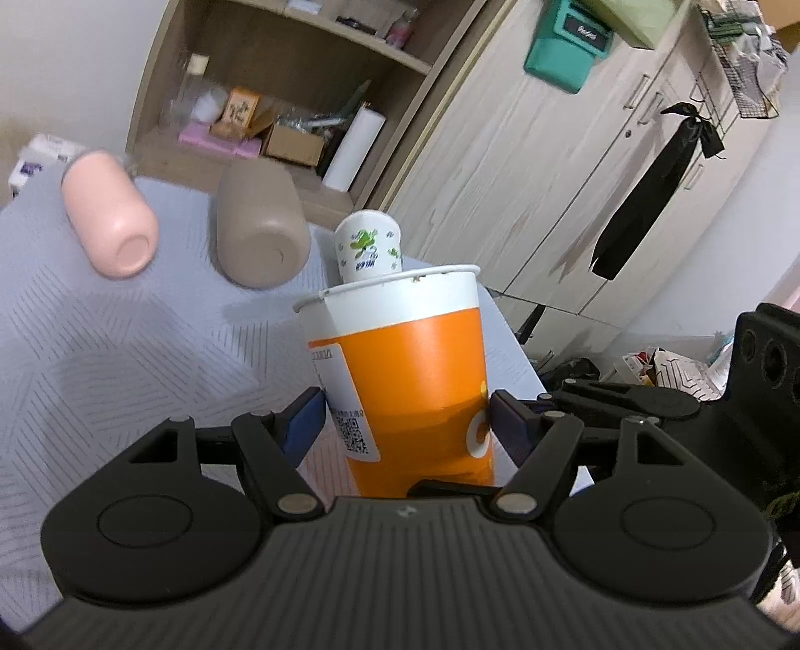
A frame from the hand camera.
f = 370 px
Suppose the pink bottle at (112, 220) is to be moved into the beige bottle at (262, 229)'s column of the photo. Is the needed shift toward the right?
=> Yes
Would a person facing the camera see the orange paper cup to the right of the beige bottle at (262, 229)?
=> No
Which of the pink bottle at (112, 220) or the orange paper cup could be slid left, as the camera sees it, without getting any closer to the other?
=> The pink bottle
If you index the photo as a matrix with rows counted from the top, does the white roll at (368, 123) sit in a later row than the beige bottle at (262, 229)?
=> No
